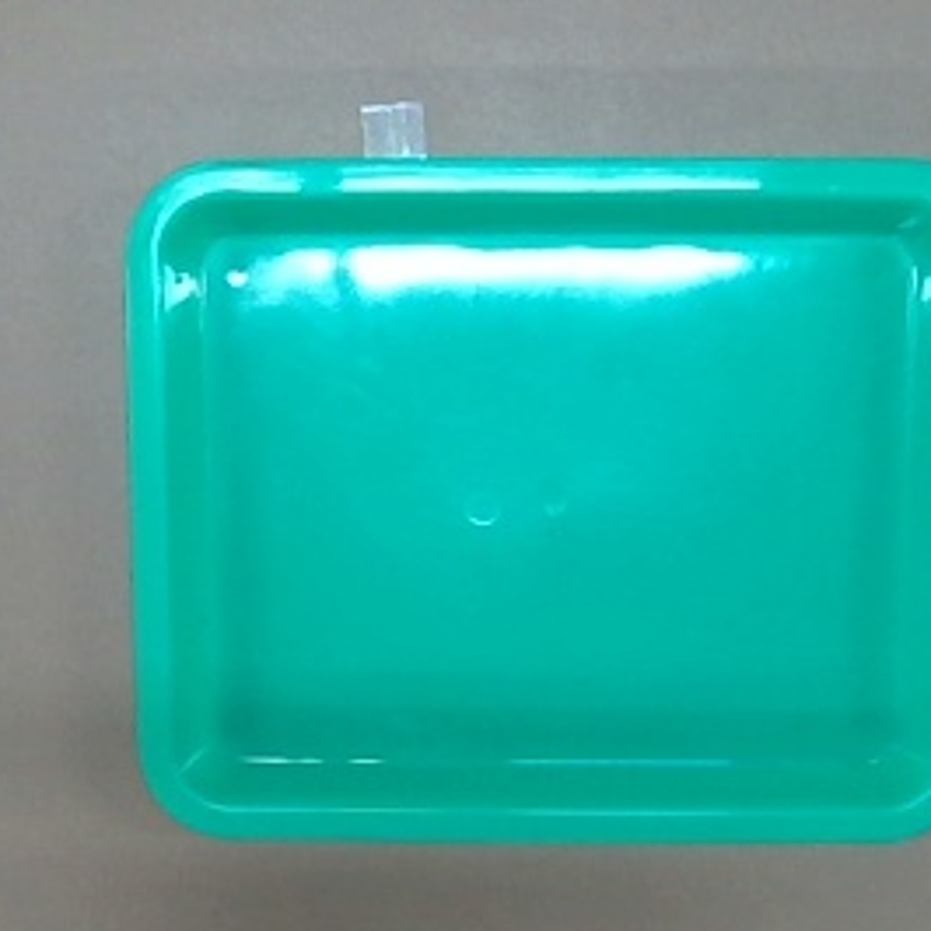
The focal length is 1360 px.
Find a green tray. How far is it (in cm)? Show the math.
Pixel: (568, 180)
Opposite edges: (567, 162), (567, 845)
Size in pixels = 845 - 162 = 683 px
Physical size ≈ 26.9 cm
Depth = focal length * physical size / size in pixels = 1360 * 26.9 / 683 = 53.6 cm
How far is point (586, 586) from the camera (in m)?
0.563
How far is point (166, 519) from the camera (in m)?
0.537
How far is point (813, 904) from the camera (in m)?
0.582
